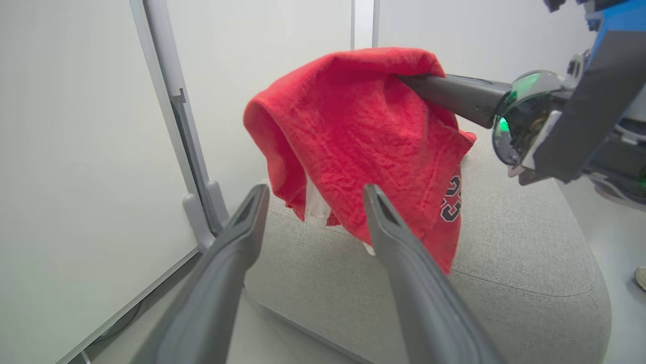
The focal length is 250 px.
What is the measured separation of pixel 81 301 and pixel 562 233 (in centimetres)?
83.0

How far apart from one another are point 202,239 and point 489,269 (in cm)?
69.1

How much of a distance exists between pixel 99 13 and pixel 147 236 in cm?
45.9

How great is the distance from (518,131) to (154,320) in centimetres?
79.2

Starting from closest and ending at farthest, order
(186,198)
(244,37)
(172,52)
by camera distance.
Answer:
(172,52), (186,198), (244,37)

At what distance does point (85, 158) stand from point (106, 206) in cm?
10.4

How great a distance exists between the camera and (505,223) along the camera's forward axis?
0.322 m

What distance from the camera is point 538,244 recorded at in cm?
29.4

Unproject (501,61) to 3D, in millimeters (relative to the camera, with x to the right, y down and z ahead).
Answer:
(756, -481, 1019)

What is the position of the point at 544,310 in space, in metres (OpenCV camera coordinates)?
(0.235, 0.144, 0.251)

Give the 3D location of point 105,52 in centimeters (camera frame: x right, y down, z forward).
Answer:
(-40.2, -22.5, 42.9)

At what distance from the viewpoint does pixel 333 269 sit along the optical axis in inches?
13.95

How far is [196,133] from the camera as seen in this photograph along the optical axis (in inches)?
24.98

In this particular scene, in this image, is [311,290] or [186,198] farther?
[186,198]

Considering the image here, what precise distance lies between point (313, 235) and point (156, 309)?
537 millimetres

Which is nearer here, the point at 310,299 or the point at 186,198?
the point at 310,299

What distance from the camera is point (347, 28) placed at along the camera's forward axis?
128.9 cm

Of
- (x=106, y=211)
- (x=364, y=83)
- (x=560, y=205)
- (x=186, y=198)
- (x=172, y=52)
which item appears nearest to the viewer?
(x=364, y=83)

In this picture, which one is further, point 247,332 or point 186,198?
point 186,198

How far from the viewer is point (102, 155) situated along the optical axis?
1.494ft

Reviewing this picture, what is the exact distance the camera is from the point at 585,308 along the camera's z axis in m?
0.246

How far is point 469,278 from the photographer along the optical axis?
283 mm

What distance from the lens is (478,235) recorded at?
12.28 inches
